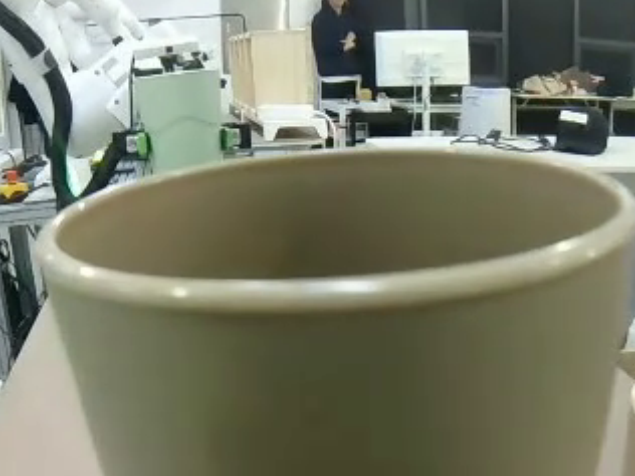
Question: Is the gap between the camera and the spot at (258, 101) smaller than 2 meters? Reply YES or NO.
Answer: NO

Question: Is the gap between the camera and the spot at (457, 185) smaller than 0.2 meters? Reply YES or NO.
Answer: YES

Question: Is the gap between the camera and the spot at (607, 159) smaller than 4 meters? Reply YES or NO.
Answer: YES

Question: Is the gap between the camera and the spot at (581, 49) smaller than 12 meters? Reply YES or NO.
Answer: YES

Question: Is the gap between the camera and the spot at (212, 187) smaller than 0.2 meters? Reply YES or NO.
Answer: YES

Question: Is the gap between the camera and the spot at (3, 61) smaller than 1 meter? Reply YES or NO.
Answer: NO

